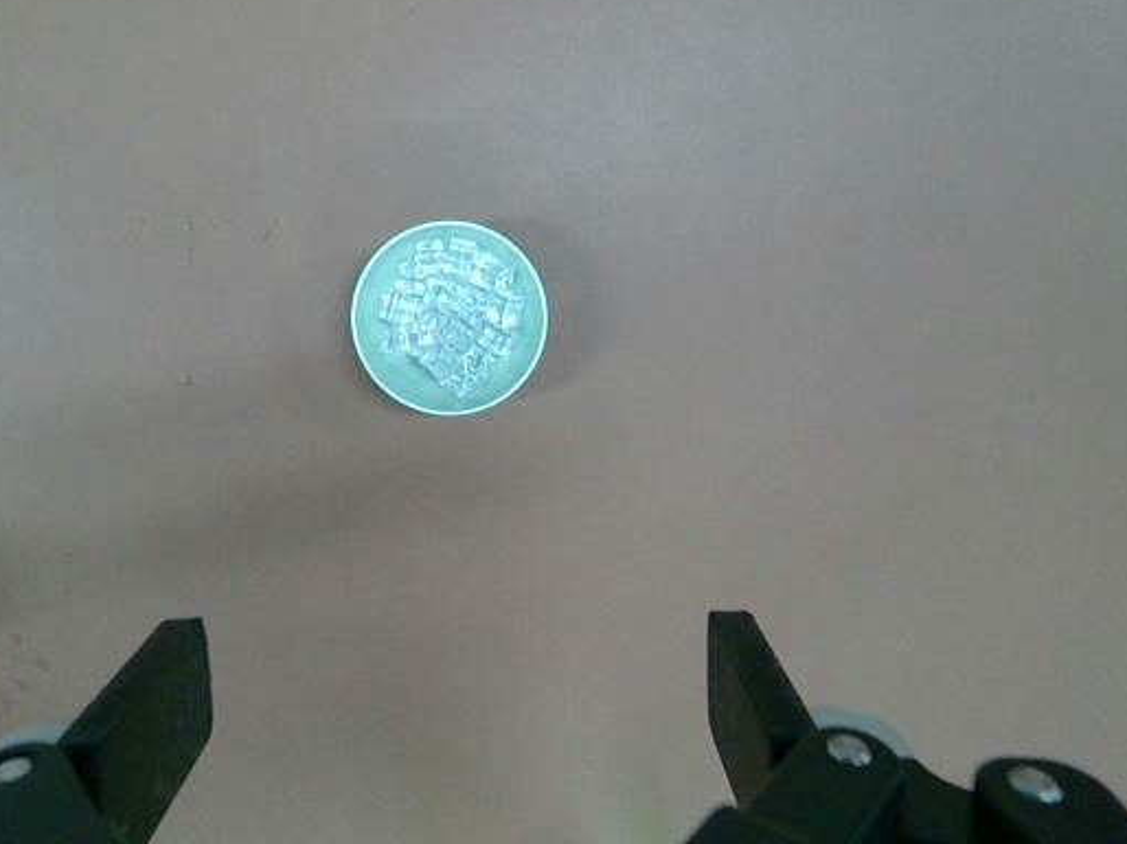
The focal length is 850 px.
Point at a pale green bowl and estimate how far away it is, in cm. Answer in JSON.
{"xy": [402, 378], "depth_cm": 60.1}
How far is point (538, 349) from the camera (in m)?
0.59
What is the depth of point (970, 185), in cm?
62.5
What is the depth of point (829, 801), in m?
0.10
